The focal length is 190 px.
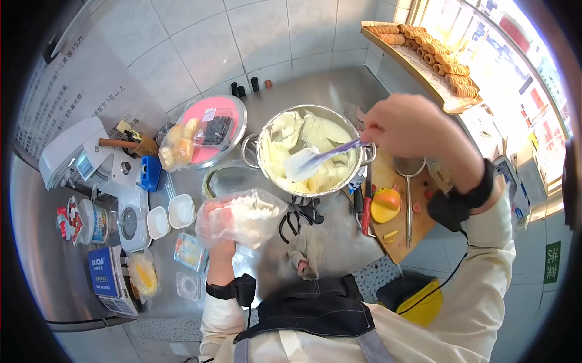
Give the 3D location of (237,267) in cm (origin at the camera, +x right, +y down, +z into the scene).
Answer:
(-18.0, 26.5, 52.6)

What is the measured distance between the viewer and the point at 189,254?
0.508m

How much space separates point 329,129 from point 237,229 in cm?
36.7

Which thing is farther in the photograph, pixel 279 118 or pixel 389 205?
pixel 389 205

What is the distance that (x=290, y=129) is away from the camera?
1.656ft

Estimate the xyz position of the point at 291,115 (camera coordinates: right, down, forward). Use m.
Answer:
(-0.007, -0.172, 0.451)

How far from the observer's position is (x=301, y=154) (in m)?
0.331

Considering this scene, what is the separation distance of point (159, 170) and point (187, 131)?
0.320 m

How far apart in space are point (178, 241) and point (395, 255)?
708mm

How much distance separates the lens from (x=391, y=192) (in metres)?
0.517

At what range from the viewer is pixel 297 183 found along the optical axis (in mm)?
495

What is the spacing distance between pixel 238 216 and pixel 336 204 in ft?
1.240

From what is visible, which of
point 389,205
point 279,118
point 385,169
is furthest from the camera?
point 385,169

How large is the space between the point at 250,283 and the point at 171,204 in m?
0.444

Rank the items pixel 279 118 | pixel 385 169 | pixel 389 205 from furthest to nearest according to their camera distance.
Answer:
1. pixel 385 169
2. pixel 389 205
3. pixel 279 118

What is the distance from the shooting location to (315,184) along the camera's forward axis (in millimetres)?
502

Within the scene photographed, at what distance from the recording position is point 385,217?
51.5 centimetres

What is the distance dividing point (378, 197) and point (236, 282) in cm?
44.5

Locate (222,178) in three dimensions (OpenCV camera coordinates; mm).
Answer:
(-249, -15, 611)

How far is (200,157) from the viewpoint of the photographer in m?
0.517

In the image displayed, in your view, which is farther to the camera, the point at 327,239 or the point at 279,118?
the point at 327,239

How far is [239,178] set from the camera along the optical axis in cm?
62.9

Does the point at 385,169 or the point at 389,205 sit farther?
the point at 385,169
